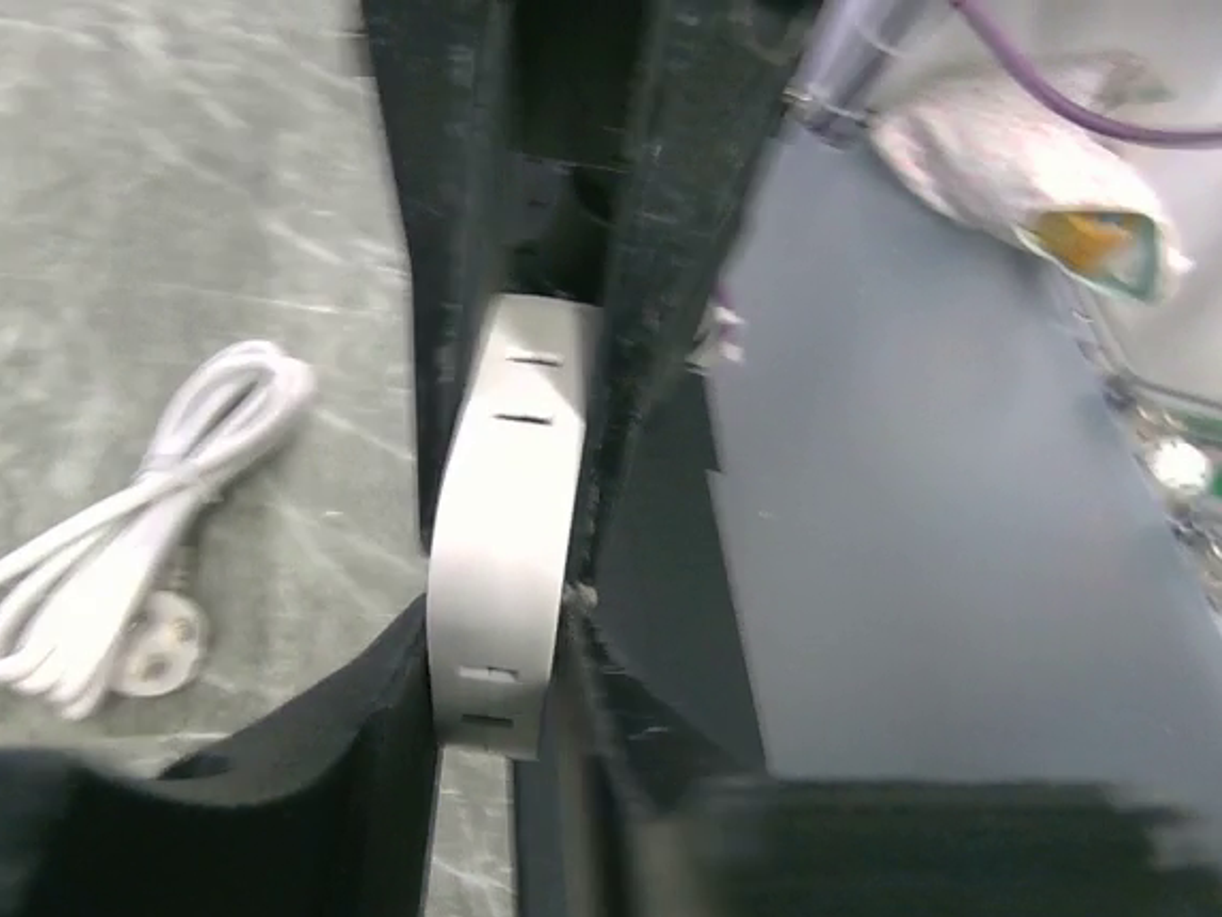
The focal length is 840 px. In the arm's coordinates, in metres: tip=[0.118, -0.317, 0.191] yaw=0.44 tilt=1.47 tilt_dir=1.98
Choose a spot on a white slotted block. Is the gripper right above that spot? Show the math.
White slotted block: at (508, 555)
Going straight down, the gripper lands at: (503, 616)
Gap right in the picture ≈ -0.013 m
Gap up in the picture ≈ -0.017 m, after correcting for the viewing angle (in raw pixels, the point is above the landing spot)
Picture right, in the arm's axes = (cos(yaw), sin(yaw)) = (cos(0.44), sin(0.44)) = (0.905, 0.426)
Picture up, in the arm's axes = (-sin(yaw), cos(yaw)) = (-0.426, 0.905)
Move = gap right × picture right + gap up × picture up = -0.013 × (0.905, 0.426) + (-0.017) × (-0.426, 0.905) = (-0.005, -0.021) m
Target = tip + move = (0.118, -0.317) + (-0.005, -0.021) = (0.113, -0.338) m
Length of the move = √((-0.005)² + (-0.021)²) = 0.022 m
Lined up (within 0.02 m)? 0.022 ≥ 0.02, so no
